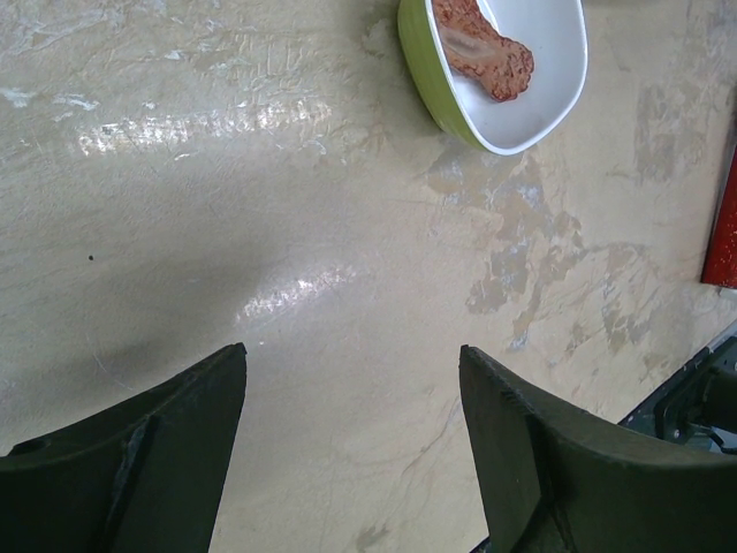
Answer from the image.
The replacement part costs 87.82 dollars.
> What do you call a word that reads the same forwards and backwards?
It is called a palindrome.
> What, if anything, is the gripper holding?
The gripper isn't holding anything.
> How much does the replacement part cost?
The replacement part costs 87.82 dollars.
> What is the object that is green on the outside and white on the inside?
A bowl
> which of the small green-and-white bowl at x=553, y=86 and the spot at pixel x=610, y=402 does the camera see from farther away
The spot at pixel x=610, y=402
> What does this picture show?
A worn, beige surface seen from above, with a green-and-white bowl holding a brown, lumpy item, part of a red object at the right edge, and two dark gripper fingers at the bottom.
